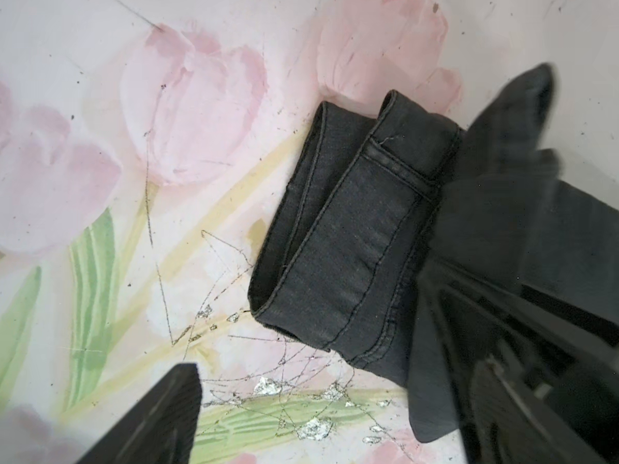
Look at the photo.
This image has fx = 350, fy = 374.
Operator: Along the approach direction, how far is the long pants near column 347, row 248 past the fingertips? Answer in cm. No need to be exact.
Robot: 14 centimetres
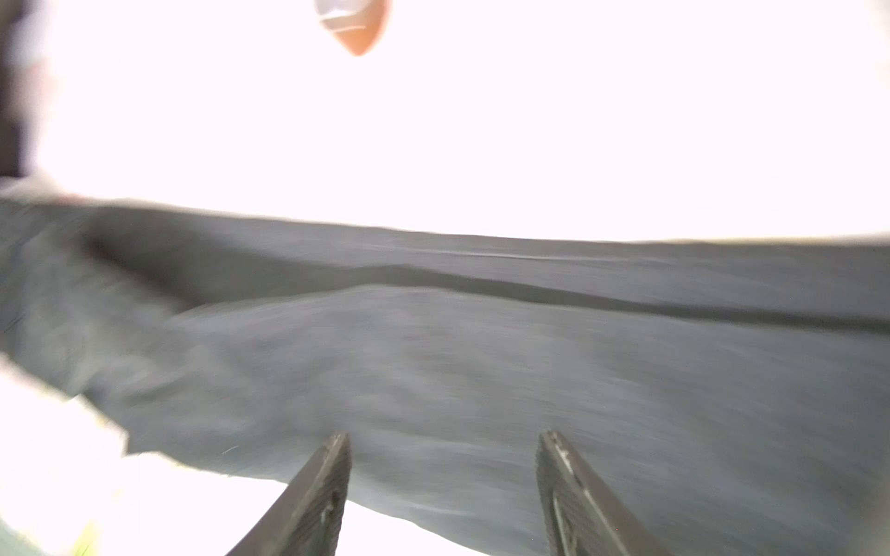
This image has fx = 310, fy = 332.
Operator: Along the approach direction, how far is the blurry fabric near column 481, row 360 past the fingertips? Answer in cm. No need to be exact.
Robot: 9 centimetres
